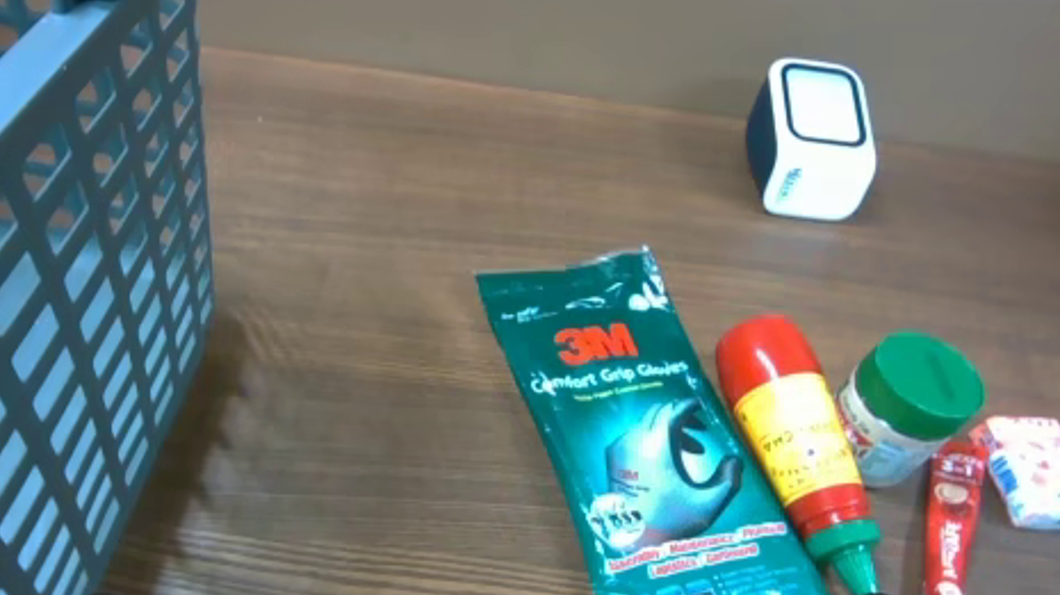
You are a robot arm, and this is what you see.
Suppose a robot must pull the pack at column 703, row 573, not push it, so it ends up further off-centre in the image. Which side of the pack should the gripper hold, left or right?

right

If a sideways scanning beam hits the green lid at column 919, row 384 after the pack, is it travelling toward the right or left?

right

Were the photo reflected across its horizontal midline, where would the green lid end up, left or right?

right

